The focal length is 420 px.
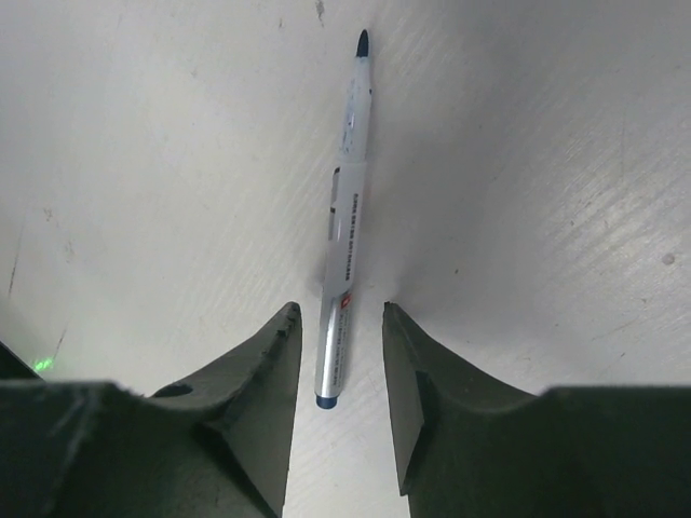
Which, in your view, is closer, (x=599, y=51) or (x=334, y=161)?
(x=599, y=51)

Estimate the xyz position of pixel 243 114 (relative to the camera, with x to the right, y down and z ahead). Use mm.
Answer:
(-35, -50, 141)

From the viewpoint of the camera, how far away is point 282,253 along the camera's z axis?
15.7 cm

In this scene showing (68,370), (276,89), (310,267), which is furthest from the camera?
(68,370)

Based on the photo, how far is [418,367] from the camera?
88 millimetres

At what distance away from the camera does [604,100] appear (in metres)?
0.104

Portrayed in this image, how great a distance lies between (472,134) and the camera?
0.118 meters

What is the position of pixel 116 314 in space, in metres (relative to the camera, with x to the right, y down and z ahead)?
(-0.115, 0.026, 0.207)

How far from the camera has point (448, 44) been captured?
112mm

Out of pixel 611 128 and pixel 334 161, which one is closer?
pixel 611 128

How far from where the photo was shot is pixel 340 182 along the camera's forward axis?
5.26 inches

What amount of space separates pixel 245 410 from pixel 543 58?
0.352 ft

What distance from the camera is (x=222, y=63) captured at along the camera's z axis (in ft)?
0.448

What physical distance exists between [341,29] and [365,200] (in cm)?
5.0

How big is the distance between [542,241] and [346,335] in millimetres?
76

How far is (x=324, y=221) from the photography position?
0.475ft

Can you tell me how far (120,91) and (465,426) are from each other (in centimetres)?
16.7

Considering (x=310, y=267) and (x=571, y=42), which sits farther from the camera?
(x=310, y=267)

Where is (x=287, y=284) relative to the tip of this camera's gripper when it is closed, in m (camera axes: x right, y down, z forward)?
(-0.021, -0.009, 0.012)

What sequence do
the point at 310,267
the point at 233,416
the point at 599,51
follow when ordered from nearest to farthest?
the point at 233,416 → the point at 599,51 → the point at 310,267

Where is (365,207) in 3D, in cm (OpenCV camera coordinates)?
(0.6, -1.8, 13.9)

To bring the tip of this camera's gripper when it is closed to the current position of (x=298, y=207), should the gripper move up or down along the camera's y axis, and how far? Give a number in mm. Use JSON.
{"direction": "up", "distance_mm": 37}

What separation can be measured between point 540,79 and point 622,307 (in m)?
0.069

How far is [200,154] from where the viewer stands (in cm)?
15.3

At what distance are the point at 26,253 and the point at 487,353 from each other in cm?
22.8

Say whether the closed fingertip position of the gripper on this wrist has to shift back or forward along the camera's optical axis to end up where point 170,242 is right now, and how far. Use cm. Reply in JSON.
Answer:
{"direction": "forward", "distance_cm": 2.6}

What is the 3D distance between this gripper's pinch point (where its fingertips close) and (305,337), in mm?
27
